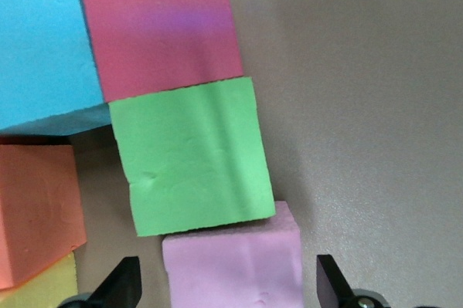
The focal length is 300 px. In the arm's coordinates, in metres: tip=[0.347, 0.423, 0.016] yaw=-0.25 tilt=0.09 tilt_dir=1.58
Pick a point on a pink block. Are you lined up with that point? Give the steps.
Pink block: pixel (232, 281)
Going straight down, the gripper lands at: (229, 259)
Error right in the picture ≈ 0.005 m
Error up in the picture ≈ 0.006 m, ignoring height (the point only appears below the landing spot because of the viewpoint)
Picture right, in the arm's axes = (cos(yaw), sin(yaw)) = (cos(-0.25), sin(-0.25)) = (0.969, -0.247)
Picture up, in the arm's axes = (-sin(yaw), cos(yaw)) = (0.247, 0.969)
Move = error right · picture right + error up · picture up = 0.005 · (0.969, -0.247) + 0.006 · (0.247, 0.969) = (0.006, 0.005) m
New position = tip + move = (0.347, 0.423) + (0.006, 0.005) = (0.353, 0.428) m
Length of the move = √(0.006² + 0.005²) = 0.008 m
Lined up (within 0.02 m)? 0.008 < 0.02, so yes
